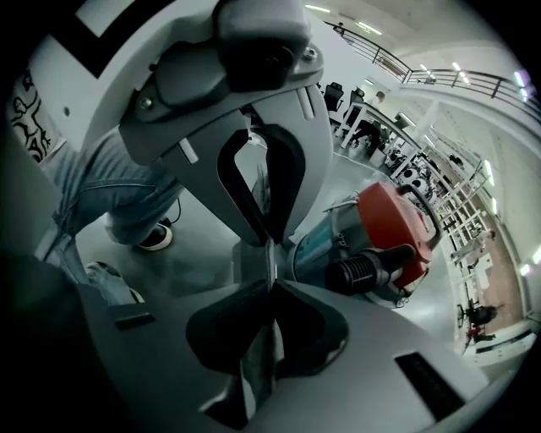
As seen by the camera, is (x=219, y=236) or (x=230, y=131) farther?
(x=219, y=236)

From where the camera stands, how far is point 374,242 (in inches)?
7.56

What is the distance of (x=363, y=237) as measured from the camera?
209mm

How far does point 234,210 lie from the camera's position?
10.3 cm

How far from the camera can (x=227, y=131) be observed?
72 mm

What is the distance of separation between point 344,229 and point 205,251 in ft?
1.622

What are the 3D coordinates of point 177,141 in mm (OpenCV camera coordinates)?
(-60, -49, 66)

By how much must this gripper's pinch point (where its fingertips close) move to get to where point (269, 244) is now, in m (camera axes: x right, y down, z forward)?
(0.006, -0.026, 0.014)

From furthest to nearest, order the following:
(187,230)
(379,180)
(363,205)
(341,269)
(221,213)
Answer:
1. (379,180)
2. (187,230)
3. (363,205)
4. (341,269)
5. (221,213)

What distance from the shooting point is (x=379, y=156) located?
185.1 cm

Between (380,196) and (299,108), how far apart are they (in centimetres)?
23.5

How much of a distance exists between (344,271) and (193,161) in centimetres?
19.1

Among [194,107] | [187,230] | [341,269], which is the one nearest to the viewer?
[194,107]

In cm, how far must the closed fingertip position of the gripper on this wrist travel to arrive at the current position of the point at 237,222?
5.2

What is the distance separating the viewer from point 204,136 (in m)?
0.070

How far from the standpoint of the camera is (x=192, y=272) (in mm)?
426

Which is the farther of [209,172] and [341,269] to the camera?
[341,269]

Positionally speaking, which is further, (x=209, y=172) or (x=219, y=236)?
(x=219, y=236)

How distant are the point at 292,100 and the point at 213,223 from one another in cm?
57.6

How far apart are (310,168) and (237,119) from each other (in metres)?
0.064

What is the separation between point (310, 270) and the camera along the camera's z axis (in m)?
0.345

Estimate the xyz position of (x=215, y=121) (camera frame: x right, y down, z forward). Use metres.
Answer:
(-0.035, -0.061, 0.067)

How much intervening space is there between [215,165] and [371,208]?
0.879ft

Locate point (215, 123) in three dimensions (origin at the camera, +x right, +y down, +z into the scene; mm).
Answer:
(-35, -59, 68)

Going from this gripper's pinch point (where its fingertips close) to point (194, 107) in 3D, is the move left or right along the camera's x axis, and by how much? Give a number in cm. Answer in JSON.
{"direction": "left", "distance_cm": 3.9}

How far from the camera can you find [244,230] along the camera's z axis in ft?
0.373

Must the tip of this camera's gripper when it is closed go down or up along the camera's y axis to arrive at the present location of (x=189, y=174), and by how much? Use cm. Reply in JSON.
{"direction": "up", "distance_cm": 8.3}
